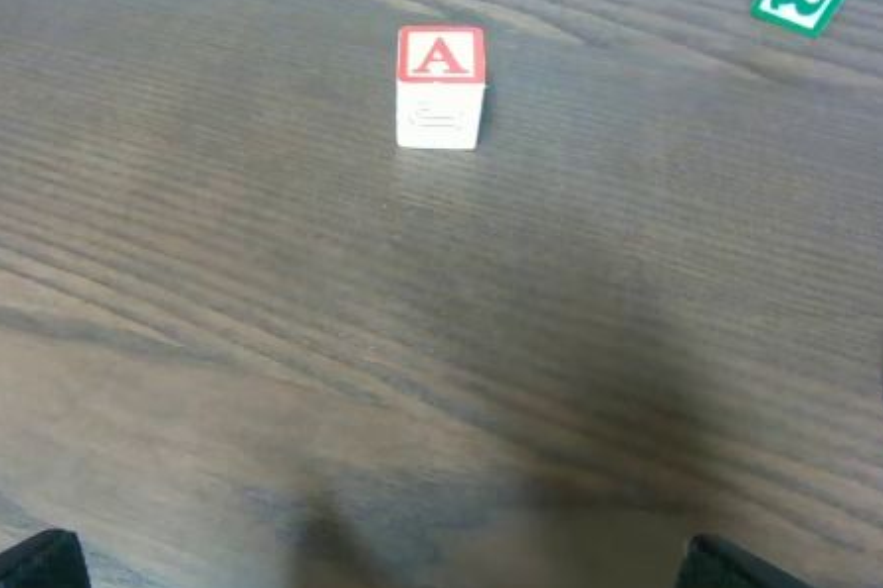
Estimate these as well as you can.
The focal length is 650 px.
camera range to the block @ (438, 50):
22.2 centimetres
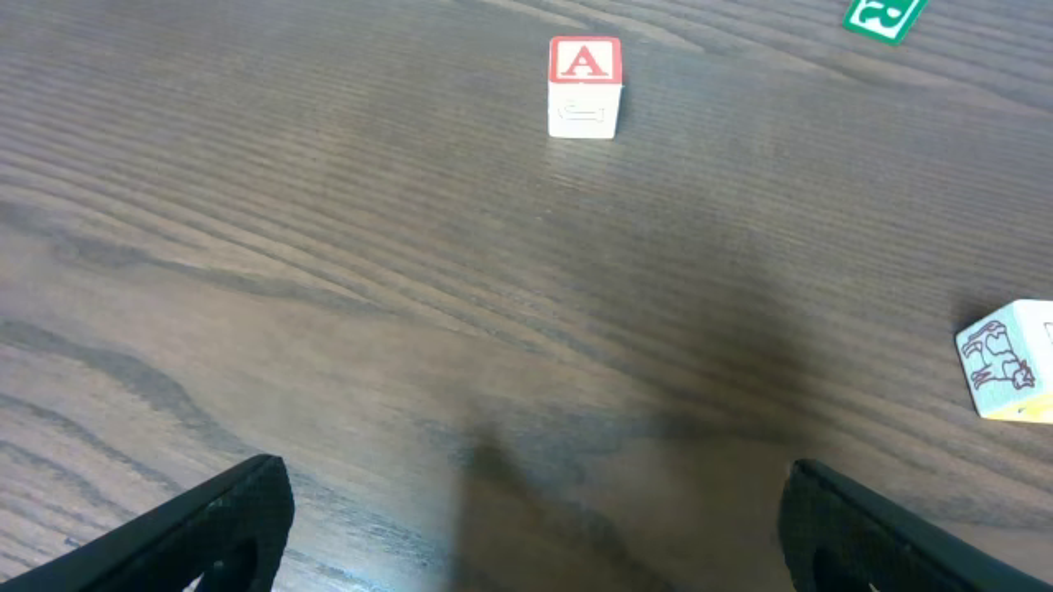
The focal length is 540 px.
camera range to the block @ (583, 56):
22.2 centimetres
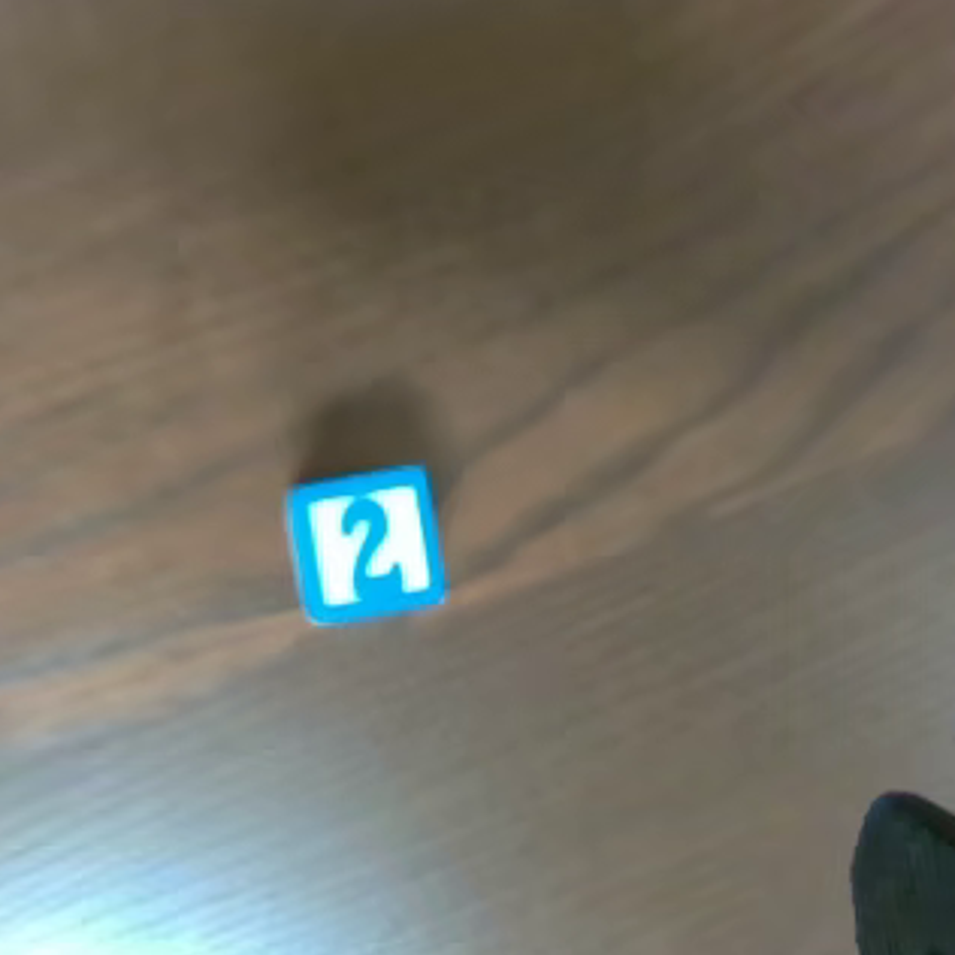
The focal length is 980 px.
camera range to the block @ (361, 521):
20.8 centimetres
